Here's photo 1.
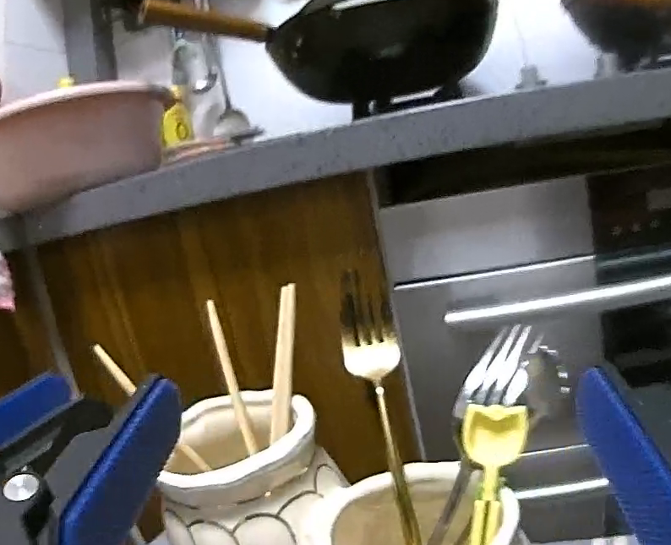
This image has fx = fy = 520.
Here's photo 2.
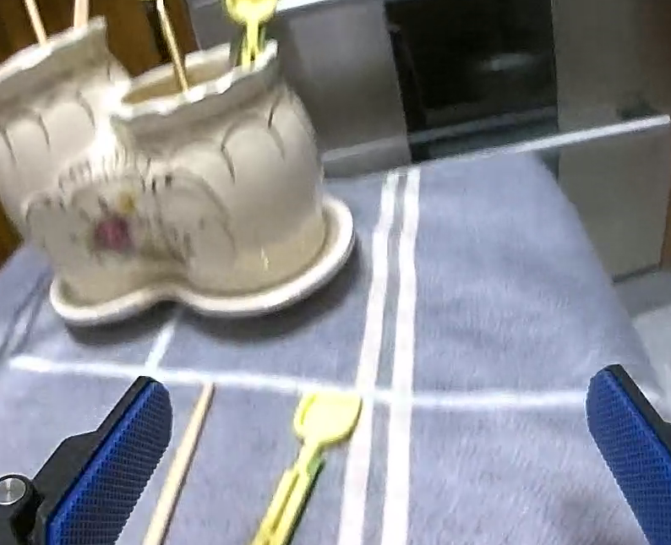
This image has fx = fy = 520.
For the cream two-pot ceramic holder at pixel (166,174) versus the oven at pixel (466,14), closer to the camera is the cream two-pot ceramic holder.
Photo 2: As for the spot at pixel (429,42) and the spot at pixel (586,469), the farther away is the spot at pixel (429,42).
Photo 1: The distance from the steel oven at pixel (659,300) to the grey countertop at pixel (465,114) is 9.6 inches.
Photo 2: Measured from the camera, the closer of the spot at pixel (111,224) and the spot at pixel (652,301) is the spot at pixel (111,224).
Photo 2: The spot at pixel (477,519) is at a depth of 6.0 inches.
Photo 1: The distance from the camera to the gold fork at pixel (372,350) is 9.8 inches.
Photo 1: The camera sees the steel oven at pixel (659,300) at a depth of 15.9 inches.
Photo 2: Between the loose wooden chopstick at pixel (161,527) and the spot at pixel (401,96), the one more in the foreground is the loose wooden chopstick at pixel (161,527).
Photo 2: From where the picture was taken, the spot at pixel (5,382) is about 10.2 inches away.
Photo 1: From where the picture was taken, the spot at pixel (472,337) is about 19.6 inches away.
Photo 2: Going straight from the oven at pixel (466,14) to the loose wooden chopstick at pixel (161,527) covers 21.2 inches.
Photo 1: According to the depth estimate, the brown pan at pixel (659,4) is 20.9 inches from the camera.
